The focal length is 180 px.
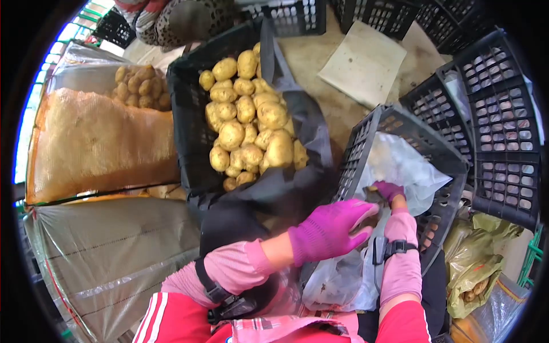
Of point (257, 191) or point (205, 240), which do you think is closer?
point (205, 240)

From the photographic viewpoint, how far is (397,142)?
1.356 feet

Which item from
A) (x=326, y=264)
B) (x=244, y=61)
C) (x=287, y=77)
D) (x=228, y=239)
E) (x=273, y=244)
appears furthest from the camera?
(x=244, y=61)

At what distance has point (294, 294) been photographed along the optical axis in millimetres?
427

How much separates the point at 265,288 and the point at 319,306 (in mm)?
220

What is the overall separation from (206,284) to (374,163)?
1.639 feet

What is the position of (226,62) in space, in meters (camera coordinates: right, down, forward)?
(-0.182, -0.400, 0.448)

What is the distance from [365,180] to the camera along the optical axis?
1.514ft

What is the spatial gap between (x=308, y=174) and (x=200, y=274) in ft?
0.883

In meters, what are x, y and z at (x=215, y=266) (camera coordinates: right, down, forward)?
(-0.107, 0.130, 0.243)

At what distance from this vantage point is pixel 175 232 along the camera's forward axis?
0.379m

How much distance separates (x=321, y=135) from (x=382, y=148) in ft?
0.784

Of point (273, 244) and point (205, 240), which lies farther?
point (205, 240)

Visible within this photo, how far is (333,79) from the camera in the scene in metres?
0.556

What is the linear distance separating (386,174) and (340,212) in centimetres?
28.7

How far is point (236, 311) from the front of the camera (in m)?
0.239

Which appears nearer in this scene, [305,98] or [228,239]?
[228,239]

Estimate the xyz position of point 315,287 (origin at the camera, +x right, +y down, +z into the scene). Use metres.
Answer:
(0.078, 0.245, 0.363)

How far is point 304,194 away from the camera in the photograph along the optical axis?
35.7 centimetres

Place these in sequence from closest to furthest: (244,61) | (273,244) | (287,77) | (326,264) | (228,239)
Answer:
(273,244), (228,239), (287,77), (326,264), (244,61)

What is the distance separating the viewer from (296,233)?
252mm

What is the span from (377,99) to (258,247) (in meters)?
0.631

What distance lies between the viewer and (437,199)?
377mm
